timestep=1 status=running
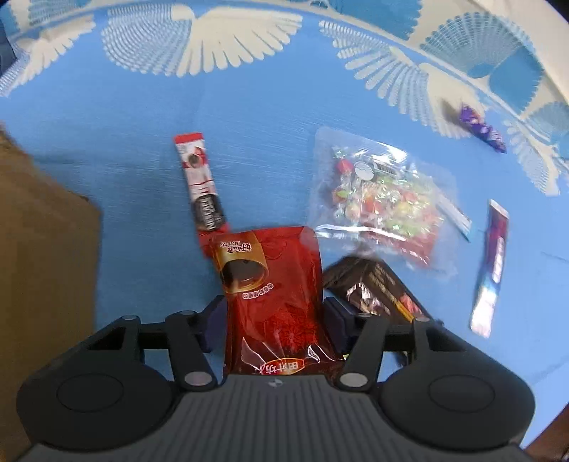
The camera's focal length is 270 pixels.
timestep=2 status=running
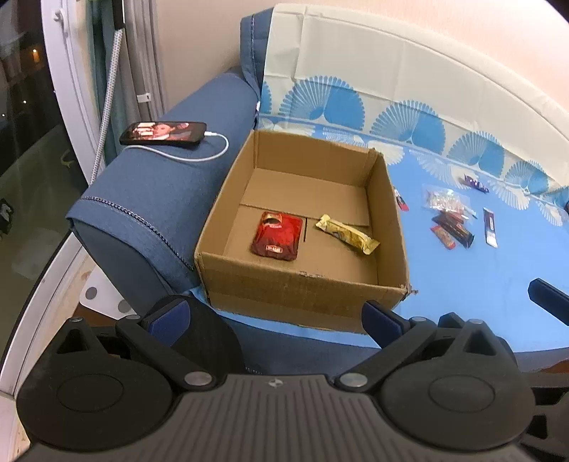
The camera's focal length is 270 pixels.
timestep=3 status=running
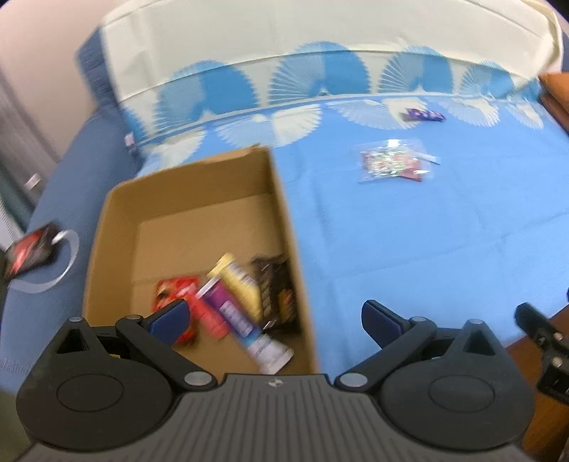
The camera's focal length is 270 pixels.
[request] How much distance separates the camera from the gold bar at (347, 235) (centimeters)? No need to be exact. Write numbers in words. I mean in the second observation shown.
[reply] forty-seven centimetres
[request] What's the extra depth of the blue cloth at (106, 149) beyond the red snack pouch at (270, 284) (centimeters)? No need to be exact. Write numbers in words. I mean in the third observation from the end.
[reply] five centimetres
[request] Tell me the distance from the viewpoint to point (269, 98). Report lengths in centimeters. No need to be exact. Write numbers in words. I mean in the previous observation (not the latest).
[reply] seventy-five centimetres
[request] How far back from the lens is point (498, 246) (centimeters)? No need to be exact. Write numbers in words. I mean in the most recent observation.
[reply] thirty-six centimetres
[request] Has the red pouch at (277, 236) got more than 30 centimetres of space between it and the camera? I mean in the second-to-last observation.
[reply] yep
